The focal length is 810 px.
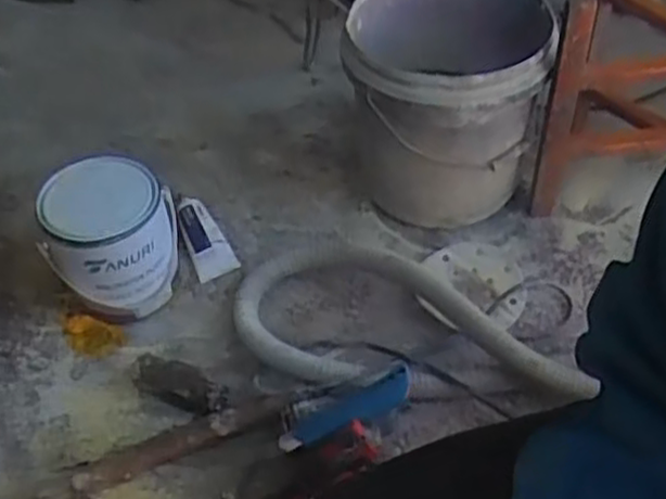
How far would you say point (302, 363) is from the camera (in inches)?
36.87

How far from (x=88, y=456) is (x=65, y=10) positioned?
3.217 feet

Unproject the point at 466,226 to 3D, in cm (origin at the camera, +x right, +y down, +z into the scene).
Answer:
(18.4, -3.2, 111.6)

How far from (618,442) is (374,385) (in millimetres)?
481

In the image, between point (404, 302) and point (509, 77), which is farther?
point (404, 302)

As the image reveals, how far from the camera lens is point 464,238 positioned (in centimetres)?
109.5

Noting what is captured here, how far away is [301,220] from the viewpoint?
114.6cm

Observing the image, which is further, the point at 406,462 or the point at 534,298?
the point at 534,298

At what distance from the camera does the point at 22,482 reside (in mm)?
902

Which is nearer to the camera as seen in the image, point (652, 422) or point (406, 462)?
point (652, 422)

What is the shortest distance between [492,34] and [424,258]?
12.78 inches

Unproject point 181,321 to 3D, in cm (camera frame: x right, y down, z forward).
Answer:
(-19.5, 9.3, 104.3)

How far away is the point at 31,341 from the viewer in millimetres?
1023

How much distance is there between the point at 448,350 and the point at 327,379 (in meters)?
0.163

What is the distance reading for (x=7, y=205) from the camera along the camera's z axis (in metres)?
1.226

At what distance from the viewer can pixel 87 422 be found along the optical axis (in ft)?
3.075

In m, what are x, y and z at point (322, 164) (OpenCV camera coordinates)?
(-0.016, -0.128, 1.218)

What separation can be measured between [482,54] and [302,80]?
0.361m

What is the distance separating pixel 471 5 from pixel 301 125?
322 millimetres

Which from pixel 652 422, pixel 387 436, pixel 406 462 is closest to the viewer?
pixel 652 422

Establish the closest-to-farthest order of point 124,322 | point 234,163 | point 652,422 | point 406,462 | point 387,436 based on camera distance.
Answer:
point 652,422 < point 406,462 < point 387,436 < point 124,322 < point 234,163

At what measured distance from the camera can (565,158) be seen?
107.5cm

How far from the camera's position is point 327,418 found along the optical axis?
85.6 cm
